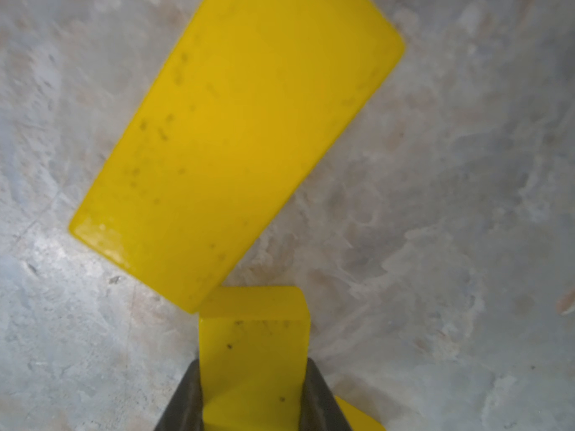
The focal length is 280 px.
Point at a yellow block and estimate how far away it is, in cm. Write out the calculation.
Pixel: (254, 320)
Opposite edges: (200, 366), (305, 366)
Size in pixels = 305 - 200 = 105 px
Actual size: about 3.0 cm
Distance = focal length * actual size / size in pixels = 280 * 3.0 / 105 = 8.0 cm
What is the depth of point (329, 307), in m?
0.093
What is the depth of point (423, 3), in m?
0.069
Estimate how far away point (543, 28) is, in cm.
7.3
